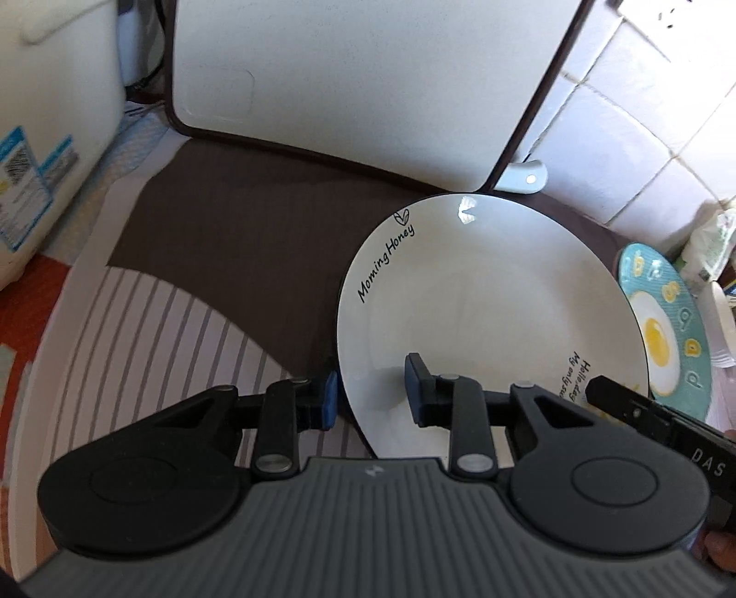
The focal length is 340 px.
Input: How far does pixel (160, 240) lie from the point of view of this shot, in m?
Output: 0.18
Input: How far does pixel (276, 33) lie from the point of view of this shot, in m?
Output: 0.16
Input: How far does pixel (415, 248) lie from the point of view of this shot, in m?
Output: 0.19
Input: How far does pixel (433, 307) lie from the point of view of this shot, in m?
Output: 0.19
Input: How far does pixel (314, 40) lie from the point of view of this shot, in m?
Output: 0.17
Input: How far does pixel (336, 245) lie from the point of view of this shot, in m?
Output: 0.21
